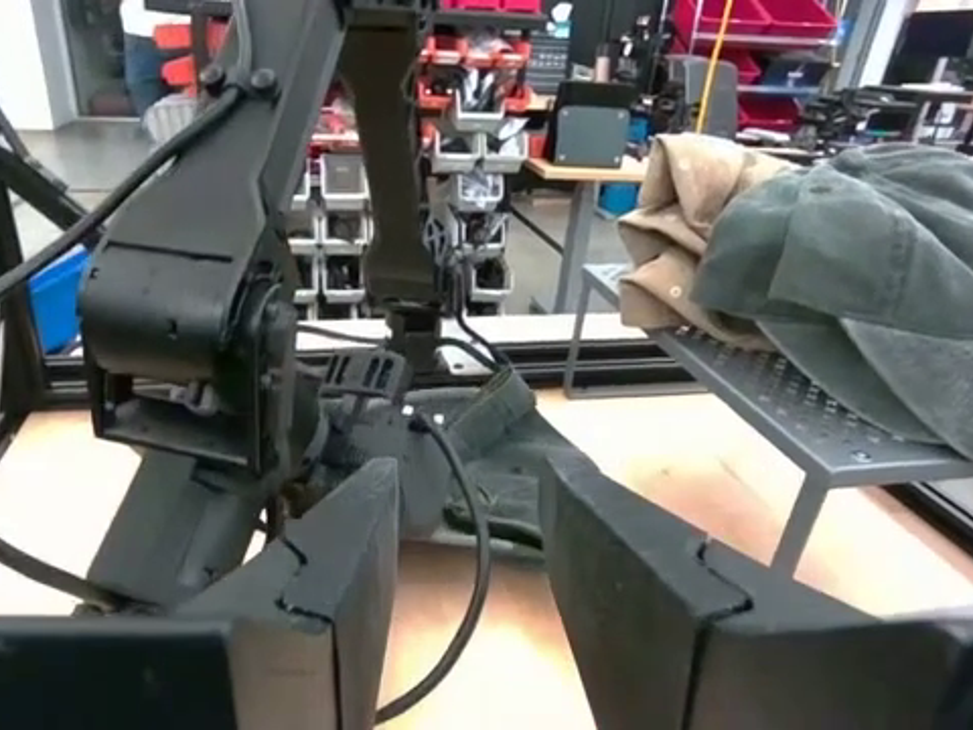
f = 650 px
Query: Need depth of the grey cloth seen at (878, 252) from the camera.
Result: About 34.1 centimeters from the camera.
Query: side-to-side offset of the grey cloth seen at (878, 252) from fingertips
Result: Estimate: 24.1 centimeters to the right.
Query: How far must the fingertips go to be at the grey perforated metal rack seen at (848, 455)?
Result: About 32.5 centimeters straight-line.
